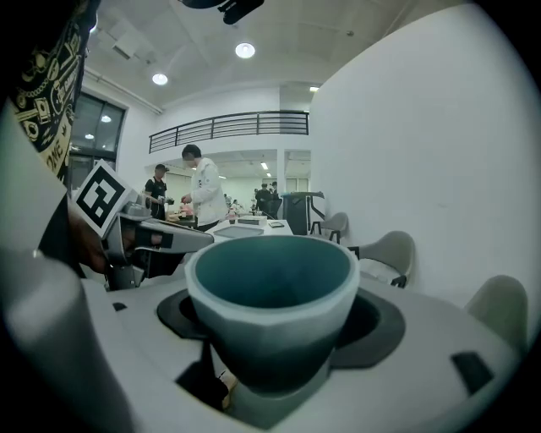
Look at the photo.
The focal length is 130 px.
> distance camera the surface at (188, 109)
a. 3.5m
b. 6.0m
a.
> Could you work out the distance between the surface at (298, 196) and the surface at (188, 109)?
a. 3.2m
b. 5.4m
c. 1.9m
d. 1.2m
b.
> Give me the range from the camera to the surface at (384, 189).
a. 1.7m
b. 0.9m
b.
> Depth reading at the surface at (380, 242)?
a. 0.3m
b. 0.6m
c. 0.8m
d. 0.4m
c.
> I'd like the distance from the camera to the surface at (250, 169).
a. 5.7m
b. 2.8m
a.
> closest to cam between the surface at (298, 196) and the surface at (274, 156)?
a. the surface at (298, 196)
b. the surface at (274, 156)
a.
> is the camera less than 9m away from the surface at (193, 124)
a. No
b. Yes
b.
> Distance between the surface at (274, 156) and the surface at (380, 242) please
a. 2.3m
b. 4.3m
b.
